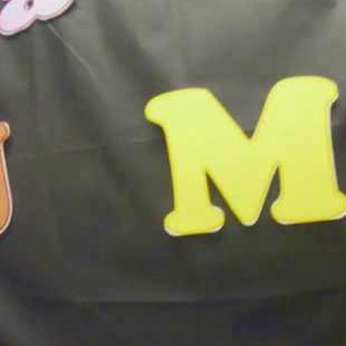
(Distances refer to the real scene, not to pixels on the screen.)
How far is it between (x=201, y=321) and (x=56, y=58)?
72.2 cm

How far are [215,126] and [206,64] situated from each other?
0.139 metres

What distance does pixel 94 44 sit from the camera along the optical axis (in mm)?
691

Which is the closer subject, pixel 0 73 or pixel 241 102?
pixel 241 102

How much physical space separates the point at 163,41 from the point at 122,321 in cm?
67.9

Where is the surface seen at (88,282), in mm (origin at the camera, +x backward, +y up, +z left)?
(-734, -268, 187)

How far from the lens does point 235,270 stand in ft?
2.229

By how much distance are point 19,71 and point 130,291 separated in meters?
0.613

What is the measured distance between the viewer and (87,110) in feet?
2.294

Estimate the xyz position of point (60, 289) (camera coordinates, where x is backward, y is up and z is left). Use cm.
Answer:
(-74.6, -29.2, 25.9)

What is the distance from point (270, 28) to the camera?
0.627 meters

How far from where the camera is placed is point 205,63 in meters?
0.649

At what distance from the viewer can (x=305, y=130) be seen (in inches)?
24.30

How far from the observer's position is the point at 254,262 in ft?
2.206

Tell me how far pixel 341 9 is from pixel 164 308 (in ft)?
2.667

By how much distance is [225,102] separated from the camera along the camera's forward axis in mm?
643

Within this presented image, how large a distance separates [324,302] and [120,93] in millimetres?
652

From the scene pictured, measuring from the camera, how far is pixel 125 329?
72.6cm

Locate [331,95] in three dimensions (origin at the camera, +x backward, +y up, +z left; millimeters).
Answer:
(-608, 175, -287)

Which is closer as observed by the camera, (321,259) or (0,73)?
(321,259)

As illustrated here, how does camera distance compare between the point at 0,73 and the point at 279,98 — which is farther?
the point at 0,73
